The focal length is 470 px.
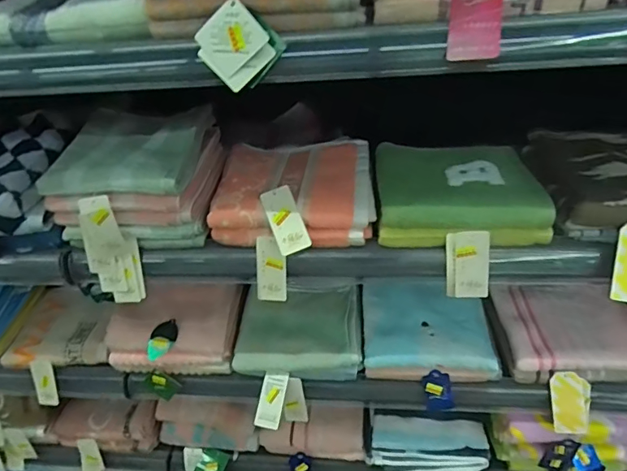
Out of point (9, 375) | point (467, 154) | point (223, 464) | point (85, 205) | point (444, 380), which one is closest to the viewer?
point (85, 205)

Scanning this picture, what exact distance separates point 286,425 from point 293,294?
264 mm

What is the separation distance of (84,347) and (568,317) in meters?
0.750

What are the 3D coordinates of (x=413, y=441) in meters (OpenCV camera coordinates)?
(0.168, 0.344, 0.779)

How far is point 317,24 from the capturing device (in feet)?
1.299

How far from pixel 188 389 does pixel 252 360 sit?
0.125 m

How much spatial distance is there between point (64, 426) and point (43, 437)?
3.8 cm

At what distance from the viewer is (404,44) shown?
392mm

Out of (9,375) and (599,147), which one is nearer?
(599,147)

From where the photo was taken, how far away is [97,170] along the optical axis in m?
0.520

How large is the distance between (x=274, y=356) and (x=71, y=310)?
38.3cm

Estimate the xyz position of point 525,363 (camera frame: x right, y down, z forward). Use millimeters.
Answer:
(289, 175, 638)

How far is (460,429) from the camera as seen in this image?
78.4 cm

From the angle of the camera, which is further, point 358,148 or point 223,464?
point 223,464

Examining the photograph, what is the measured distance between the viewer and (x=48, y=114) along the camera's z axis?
2.056 ft

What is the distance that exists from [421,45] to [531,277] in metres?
0.299

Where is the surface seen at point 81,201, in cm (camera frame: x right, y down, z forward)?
(-25.6, -3.7, 51.6)

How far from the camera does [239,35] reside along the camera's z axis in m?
0.392

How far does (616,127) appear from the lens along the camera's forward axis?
597 mm

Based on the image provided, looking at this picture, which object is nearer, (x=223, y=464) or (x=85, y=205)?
(x=85, y=205)

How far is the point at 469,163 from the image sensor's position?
573 millimetres

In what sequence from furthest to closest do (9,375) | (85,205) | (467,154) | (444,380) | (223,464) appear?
(223,464) > (9,375) > (444,380) > (467,154) > (85,205)

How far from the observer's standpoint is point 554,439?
0.671 m
